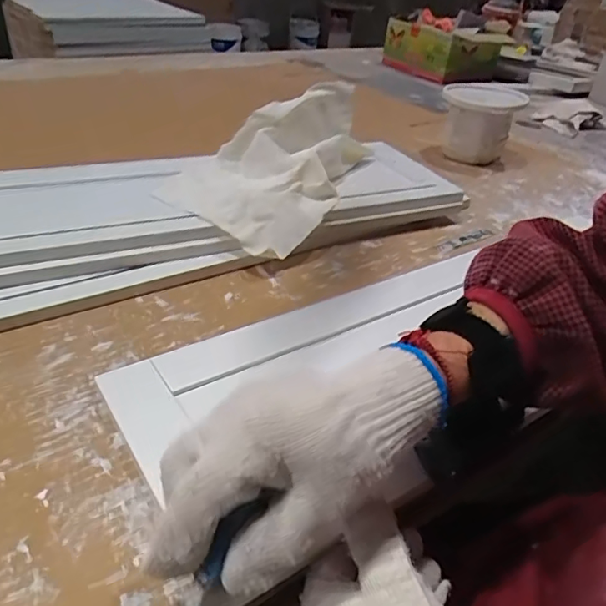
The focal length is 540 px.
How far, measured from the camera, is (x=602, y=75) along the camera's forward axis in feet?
4.09

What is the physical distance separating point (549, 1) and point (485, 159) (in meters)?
1.94

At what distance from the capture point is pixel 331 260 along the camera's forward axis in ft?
1.77

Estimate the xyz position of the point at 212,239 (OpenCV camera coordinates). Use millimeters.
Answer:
(-85, -59, 504)

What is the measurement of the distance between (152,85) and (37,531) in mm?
1003

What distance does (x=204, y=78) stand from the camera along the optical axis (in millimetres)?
1188

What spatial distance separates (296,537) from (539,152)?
86.9 cm

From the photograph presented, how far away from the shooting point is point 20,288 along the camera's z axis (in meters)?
0.43

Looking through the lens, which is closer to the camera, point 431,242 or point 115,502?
point 115,502

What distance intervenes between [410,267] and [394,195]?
10.8cm

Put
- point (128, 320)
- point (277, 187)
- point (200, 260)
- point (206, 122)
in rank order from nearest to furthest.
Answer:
point (128, 320) < point (200, 260) < point (277, 187) < point (206, 122)

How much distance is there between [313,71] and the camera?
130.7cm

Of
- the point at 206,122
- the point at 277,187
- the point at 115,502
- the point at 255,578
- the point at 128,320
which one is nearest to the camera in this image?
the point at 255,578

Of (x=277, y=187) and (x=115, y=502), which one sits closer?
(x=115, y=502)

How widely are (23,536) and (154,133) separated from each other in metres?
1.09

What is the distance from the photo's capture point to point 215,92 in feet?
4.03

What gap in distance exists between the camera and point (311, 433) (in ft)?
0.74

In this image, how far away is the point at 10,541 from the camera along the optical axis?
0.913 feet

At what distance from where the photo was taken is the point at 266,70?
4.414 ft

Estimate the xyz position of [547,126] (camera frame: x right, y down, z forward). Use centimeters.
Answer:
(47.3, -34.1, 103.8)

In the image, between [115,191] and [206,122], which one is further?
[206,122]

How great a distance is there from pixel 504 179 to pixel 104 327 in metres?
0.61

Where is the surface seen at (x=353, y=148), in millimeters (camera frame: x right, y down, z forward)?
(63, -193, 674)
